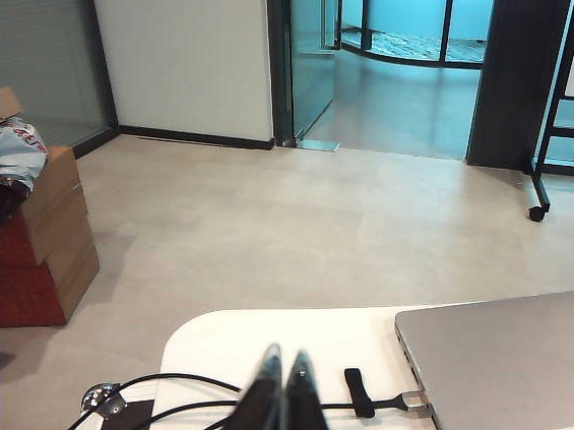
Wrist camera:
how far from the closed silver laptop seen at (535, 350) are the gripper tips right now
[A] 74.7cm
[B] 155.7cm
[C] 35.9cm
[C] 35.9cm
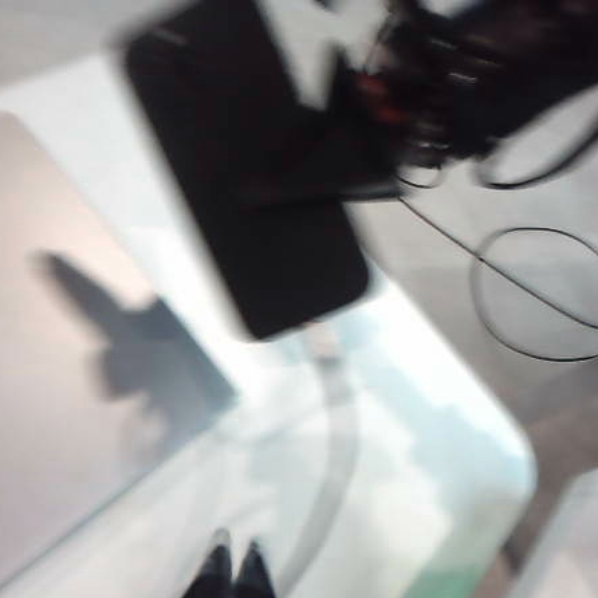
how far from the phone seen at (255, 187) are the gripper tips right now
[A] 10.9cm
[B] 21.9cm
[B] 21.9cm
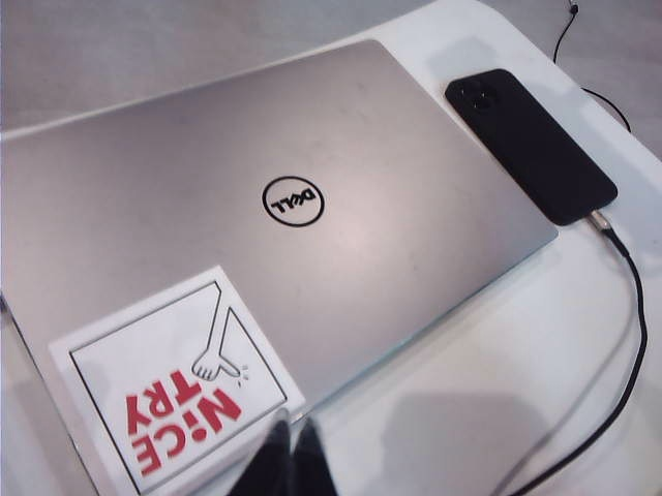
how far from the phone seen at (528, 145) are the gripper tips right now
[A] 37.1cm
[B] 75.6cm
[A] 37.1cm
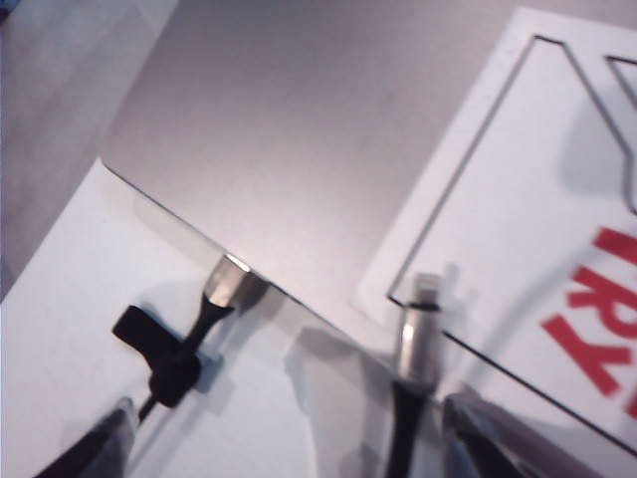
how far from the red-lettered sticker seen at (556, 229) are the gripper tips right now
[A] 7.4cm
[B] 15.7cm
[A] 7.4cm
